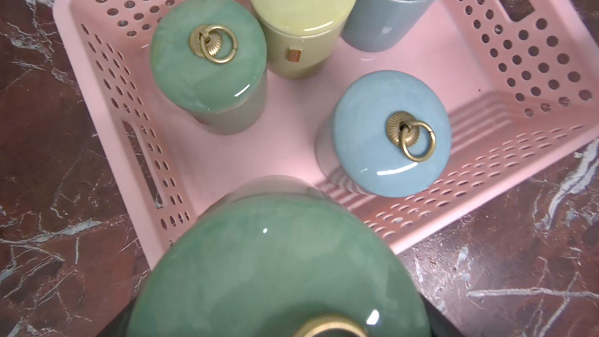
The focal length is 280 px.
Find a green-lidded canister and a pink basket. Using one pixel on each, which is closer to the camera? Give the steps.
Green-lidded canister: pixel (208, 44), depth ~ 18.2 cm
Pink basket: pixel (529, 107), depth ~ 25.6 cm
Compare the depths: 18.2 < 25.6
Closer to the camera: green-lidded canister
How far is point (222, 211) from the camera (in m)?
0.072
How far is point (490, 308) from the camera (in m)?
0.257
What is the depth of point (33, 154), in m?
0.268
